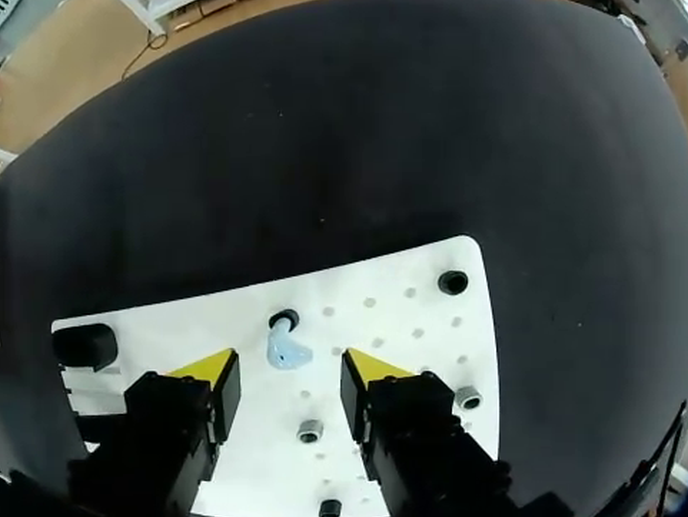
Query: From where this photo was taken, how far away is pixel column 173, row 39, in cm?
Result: 99 centimetres
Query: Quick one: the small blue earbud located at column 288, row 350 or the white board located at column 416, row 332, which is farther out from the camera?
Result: the white board
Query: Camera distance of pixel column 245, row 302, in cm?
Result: 14 centimetres
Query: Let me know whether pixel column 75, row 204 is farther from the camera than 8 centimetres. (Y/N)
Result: Y
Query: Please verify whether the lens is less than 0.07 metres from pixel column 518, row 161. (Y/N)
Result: N
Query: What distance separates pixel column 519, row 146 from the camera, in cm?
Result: 14 centimetres
